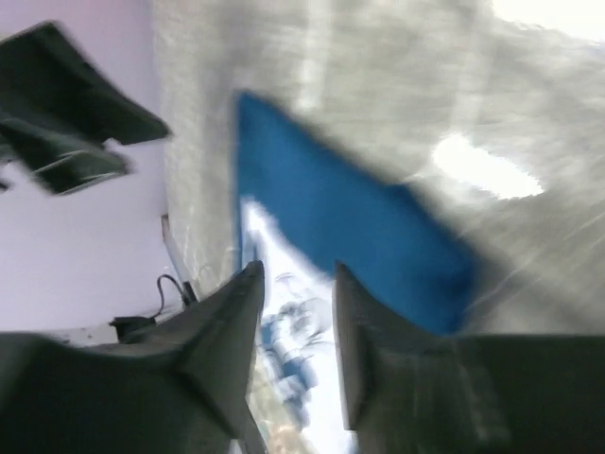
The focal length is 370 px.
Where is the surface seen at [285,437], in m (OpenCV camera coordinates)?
(-0.026, 0.229, 0.398)

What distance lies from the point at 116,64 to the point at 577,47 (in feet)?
2.24

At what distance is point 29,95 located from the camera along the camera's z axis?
266 mm

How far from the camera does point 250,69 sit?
11.59 inches

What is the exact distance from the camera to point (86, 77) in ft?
0.93

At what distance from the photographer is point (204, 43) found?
1.227ft

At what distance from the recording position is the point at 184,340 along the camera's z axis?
2.90 inches

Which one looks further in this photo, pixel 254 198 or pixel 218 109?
pixel 218 109

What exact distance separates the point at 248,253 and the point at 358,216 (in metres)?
0.16

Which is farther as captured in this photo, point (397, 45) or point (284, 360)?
point (284, 360)

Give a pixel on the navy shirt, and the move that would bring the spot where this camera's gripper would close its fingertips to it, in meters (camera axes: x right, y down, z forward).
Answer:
(359, 227), offset (0.029, -0.017, 0.031)

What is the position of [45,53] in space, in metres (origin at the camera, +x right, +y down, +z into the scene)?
(-0.193, -0.125, 0.268)

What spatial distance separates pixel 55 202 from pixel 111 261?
0.18m

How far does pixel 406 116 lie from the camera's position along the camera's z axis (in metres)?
0.17

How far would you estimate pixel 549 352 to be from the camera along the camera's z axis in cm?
3.3

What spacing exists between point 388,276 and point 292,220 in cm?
8.7

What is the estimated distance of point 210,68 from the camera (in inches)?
14.76

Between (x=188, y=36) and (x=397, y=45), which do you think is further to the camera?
(x=188, y=36)
